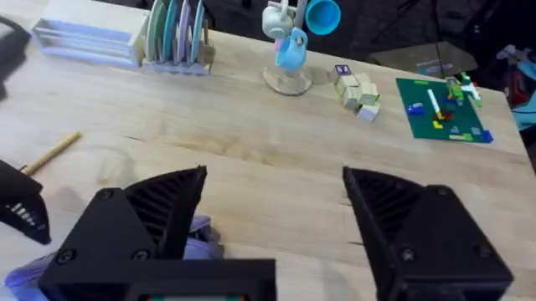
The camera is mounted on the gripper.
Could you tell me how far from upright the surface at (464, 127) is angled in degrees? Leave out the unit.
89

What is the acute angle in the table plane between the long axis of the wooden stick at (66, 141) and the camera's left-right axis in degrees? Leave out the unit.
59

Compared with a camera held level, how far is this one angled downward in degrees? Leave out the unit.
57

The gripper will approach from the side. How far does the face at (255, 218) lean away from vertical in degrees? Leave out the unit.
90

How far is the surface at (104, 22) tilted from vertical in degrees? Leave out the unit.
87

